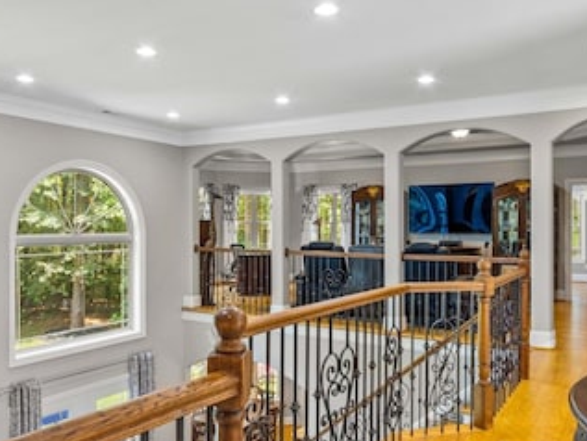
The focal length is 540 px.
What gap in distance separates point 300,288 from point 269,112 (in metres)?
2.40

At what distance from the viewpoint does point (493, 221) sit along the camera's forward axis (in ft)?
30.5

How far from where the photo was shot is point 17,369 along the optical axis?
576 centimetres

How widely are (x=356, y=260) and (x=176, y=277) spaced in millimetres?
2656

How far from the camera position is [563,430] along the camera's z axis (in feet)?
11.4

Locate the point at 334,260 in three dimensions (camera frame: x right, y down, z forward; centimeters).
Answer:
(56, 55, 740)

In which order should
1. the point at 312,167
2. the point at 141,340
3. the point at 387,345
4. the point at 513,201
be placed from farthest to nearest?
the point at 312,167
the point at 513,201
the point at 141,340
the point at 387,345

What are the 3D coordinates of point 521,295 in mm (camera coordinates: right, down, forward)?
(2008, 664, 4752)

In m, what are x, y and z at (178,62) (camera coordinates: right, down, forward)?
(-0.97, -1.34, 4.64)

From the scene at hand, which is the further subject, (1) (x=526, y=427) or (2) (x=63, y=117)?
(2) (x=63, y=117)

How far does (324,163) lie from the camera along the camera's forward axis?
444 inches

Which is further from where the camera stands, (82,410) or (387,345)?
(82,410)

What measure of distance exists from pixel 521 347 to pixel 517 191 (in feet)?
16.2

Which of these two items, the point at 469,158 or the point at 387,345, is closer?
the point at 387,345

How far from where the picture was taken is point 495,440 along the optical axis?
337 centimetres

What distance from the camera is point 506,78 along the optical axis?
5027 mm

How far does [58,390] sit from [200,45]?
14.0ft

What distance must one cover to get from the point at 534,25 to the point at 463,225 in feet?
20.9

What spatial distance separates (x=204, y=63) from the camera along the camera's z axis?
4.68 meters

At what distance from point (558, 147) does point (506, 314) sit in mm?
5797

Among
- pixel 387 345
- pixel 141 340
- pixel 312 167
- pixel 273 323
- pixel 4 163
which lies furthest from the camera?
pixel 312 167

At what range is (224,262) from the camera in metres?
10.5

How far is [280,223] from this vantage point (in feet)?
24.2
